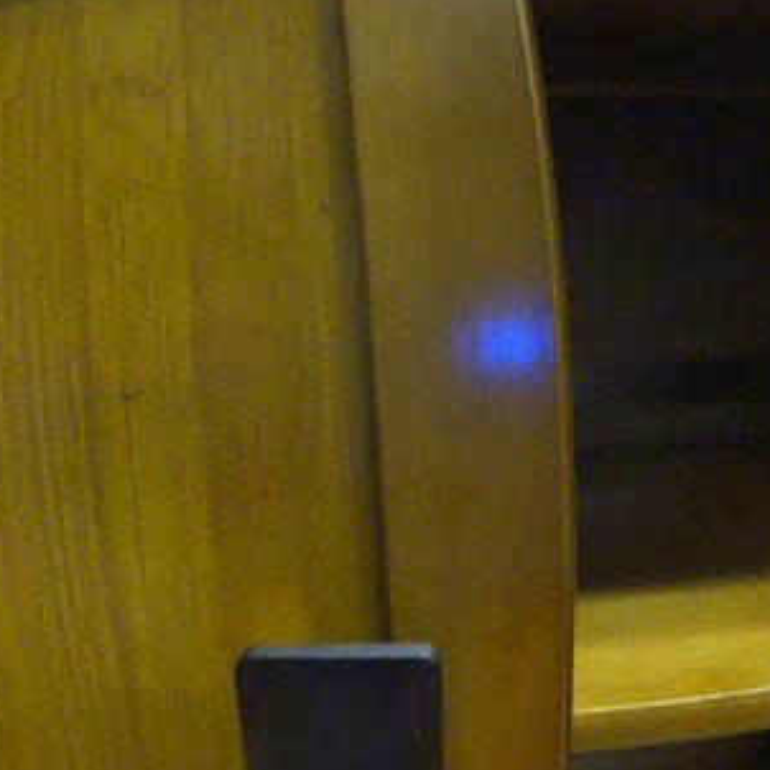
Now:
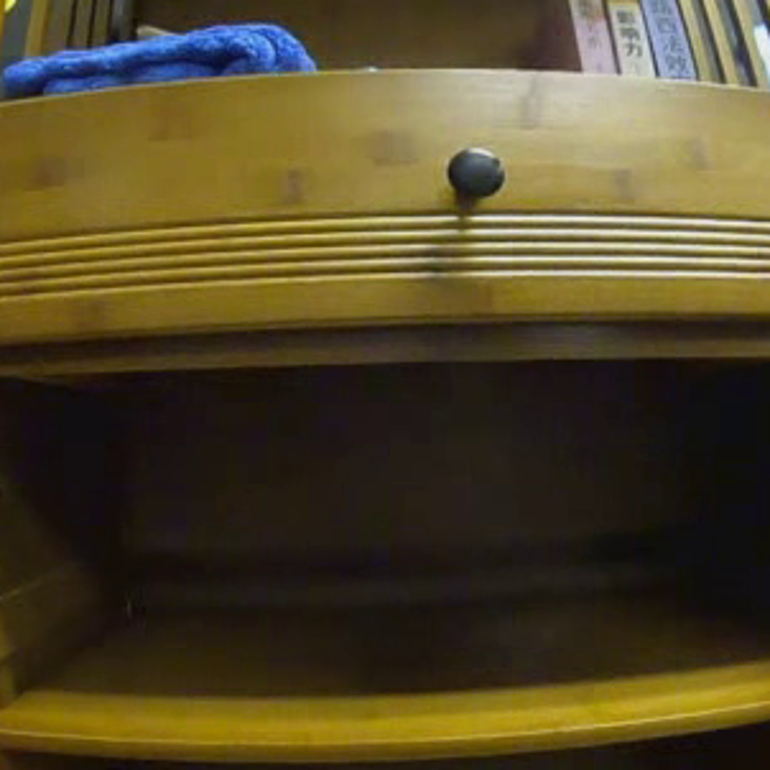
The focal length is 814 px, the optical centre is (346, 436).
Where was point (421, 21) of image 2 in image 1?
out of view
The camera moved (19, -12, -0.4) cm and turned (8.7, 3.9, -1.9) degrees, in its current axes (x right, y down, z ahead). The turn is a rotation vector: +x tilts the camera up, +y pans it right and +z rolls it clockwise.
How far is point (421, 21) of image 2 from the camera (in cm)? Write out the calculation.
In image 1: out of view, so can't triangulate
Estimated depth ~ 77.1 cm
